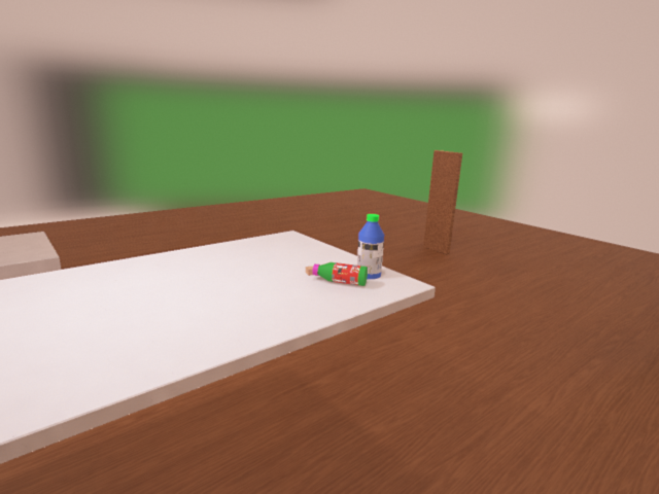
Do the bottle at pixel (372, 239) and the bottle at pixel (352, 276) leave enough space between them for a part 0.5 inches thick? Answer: yes
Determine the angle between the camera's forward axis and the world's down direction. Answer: around 72 degrees
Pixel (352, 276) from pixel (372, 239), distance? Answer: around 4.3 inches
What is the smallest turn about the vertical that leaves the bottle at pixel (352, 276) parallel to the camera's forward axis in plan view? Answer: around 75 degrees
